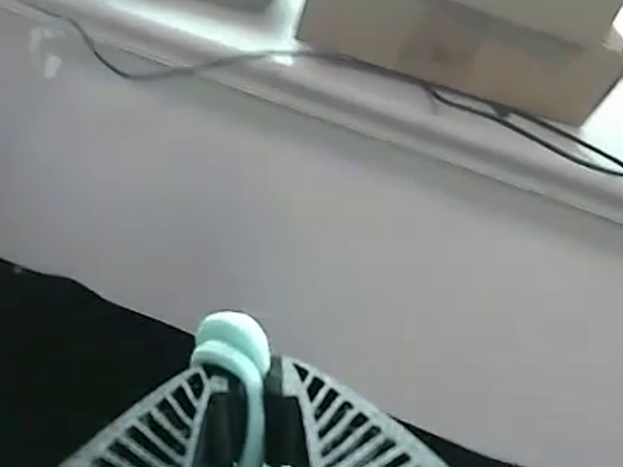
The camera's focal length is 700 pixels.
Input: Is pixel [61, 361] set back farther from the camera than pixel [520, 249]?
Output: yes
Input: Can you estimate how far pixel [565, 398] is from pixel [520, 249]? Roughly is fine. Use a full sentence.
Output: The distance from pixel [520, 249] to pixel [565, 398] is 0.13 m.
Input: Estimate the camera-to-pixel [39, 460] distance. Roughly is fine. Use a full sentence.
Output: Relative to the camera, pixel [39, 460] sits at a depth of 0.48 m.
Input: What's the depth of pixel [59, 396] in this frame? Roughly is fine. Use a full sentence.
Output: In camera coordinates, pixel [59, 396] has a depth of 0.53 m.
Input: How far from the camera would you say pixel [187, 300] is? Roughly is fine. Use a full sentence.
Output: Pixel [187, 300] appears at a camera distance of 0.57 m.
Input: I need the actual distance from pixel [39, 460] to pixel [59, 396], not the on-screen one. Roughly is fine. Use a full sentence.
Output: The real-world distance between pixel [39, 460] and pixel [59, 396] is approximately 0.06 m.
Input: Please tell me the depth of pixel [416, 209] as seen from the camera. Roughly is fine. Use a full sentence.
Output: Seen from the camera, pixel [416, 209] lies at a depth of 0.45 m.
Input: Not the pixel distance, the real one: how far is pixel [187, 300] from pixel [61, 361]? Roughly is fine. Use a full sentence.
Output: Going straight from pixel [187, 300] to pixel [61, 361] covers 0.11 m.
